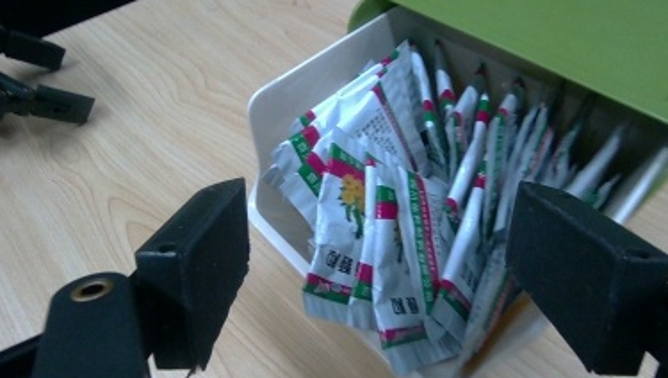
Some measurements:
<question>What's the depth to the sachets located at column 382, row 223? (Unit: meters)</question>
<answer>0.159 meters</answer>
<question>how far away is the box located at column 269, row 107 from the camera in this shot
(Unit: meters)</question>
<answer>0.173 meters</answer>
<question>So how far away from us is the spot at column 462, row 198 in this picture? (Unit: meters)</question>
<answer>0.168 meters</answer>
<question>The box located at column 269, row 107 and the sachets located at column 382, row 223: distance? (Unit: meters)</question>
<answer>0.071 meters</answer>
<question>distance camera the spot at column 273, row 261
(Unit: meters)</question>
<answer>0.242 meters</answer>
